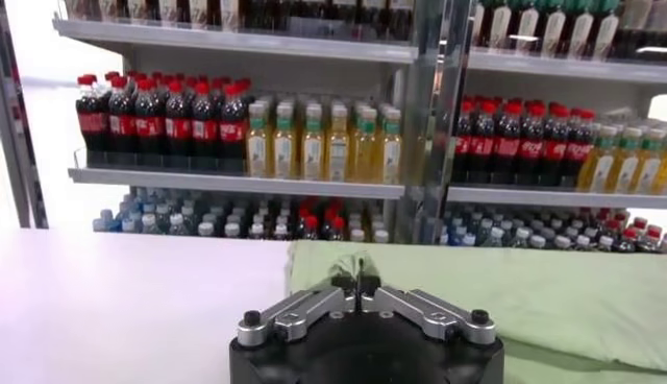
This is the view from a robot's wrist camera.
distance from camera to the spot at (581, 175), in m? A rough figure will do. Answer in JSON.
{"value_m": 1.01}
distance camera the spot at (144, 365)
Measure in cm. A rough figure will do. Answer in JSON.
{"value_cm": 23}
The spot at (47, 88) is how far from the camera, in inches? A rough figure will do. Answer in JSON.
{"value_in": 58}
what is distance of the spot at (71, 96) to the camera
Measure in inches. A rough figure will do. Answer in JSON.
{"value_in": 58}
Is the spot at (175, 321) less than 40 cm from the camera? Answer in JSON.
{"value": true}
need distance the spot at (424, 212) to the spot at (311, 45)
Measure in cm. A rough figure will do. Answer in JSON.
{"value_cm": 50}
